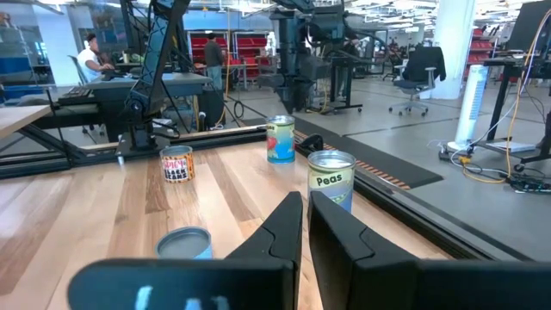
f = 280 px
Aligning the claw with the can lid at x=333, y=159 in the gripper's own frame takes 6.3 cm to the right and 8.6 cm down.
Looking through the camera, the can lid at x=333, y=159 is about 39.6 cm away.
